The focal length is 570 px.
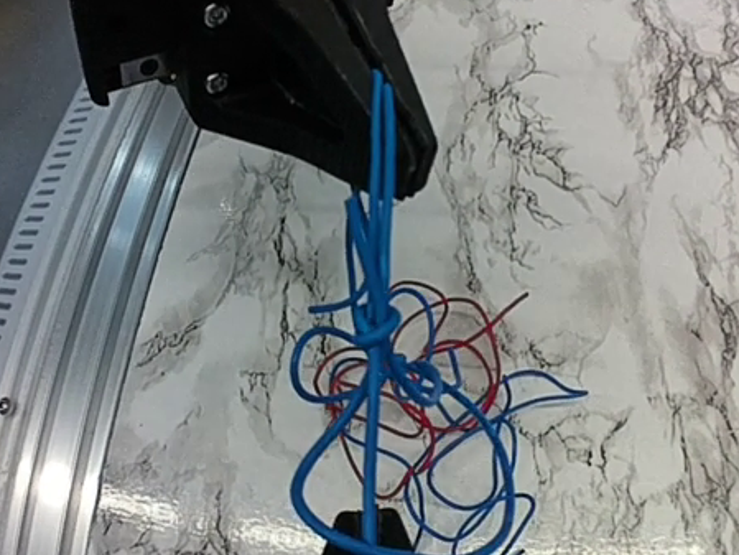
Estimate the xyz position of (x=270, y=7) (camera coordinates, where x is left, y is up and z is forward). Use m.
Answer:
(0.021, 0.056, 0.109)

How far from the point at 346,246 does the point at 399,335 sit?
57 millimetres

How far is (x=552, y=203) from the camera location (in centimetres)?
29.7

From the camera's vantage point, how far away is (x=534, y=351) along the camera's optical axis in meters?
0.261

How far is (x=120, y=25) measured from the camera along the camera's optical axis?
132mm

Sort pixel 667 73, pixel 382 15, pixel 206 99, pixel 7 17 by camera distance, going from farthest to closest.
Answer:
1. pixel 7 17
2. pixel 667 73
3. pixel 206 99
4. pixel 382 15

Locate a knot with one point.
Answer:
(377, 328)

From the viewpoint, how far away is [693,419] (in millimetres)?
235

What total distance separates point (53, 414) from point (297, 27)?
26.5 centimetres

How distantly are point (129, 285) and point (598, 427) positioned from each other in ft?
0.850

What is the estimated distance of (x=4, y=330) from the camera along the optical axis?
0.305 meters

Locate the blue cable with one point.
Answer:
(377, 211)

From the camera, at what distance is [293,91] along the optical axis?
142 mm

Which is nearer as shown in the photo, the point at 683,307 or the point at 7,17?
the point at 683,307

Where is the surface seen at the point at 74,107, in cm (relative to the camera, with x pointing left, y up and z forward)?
(22.9, 13.0, 38.8)

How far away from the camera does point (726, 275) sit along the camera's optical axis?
263 mm

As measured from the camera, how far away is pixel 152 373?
0.279 m

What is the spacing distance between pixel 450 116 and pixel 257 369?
185 mm

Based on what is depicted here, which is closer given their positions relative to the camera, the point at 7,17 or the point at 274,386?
the point at 274,386
